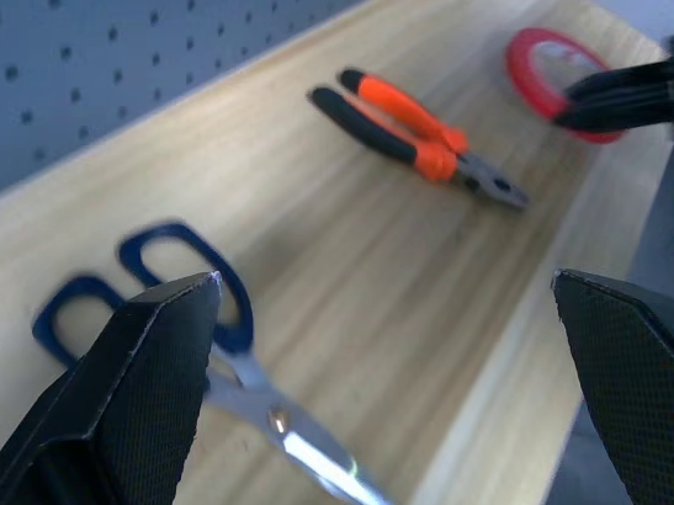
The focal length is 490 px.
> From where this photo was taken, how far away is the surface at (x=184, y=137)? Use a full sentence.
The surface at (x=184, y=137) appears at a camera distance of 289mm.
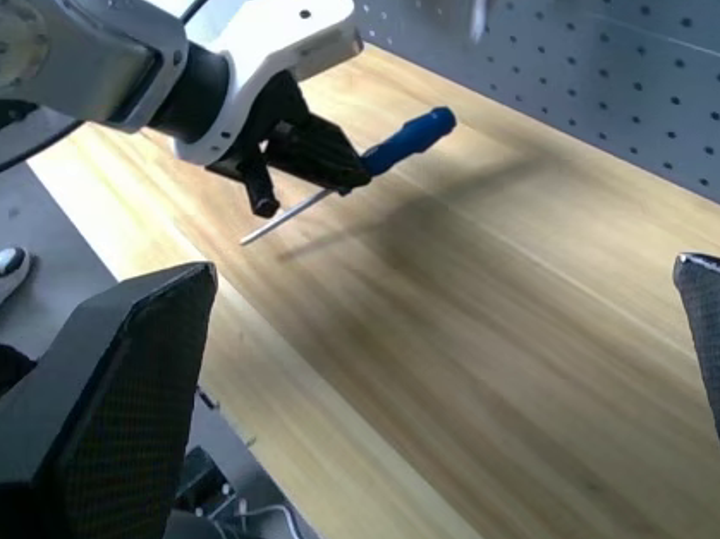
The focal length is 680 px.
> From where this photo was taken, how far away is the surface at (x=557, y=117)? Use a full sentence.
The surface at (x=557, y=117) appears at a camera distance of 471mm.
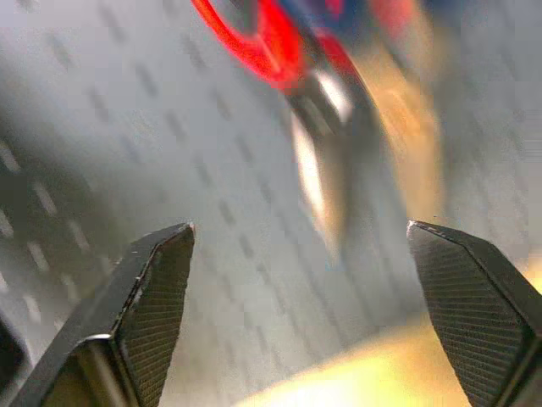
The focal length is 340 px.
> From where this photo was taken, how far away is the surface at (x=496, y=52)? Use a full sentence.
The surface at (x=496, y=52) appears at a camera distance of 180mm.
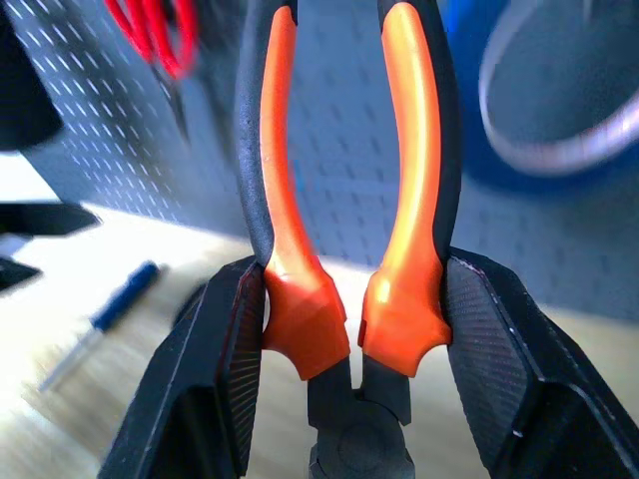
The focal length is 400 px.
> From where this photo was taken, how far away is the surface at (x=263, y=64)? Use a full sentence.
The surface at (x=263, y=64) appears at a camera distance of 91mm.
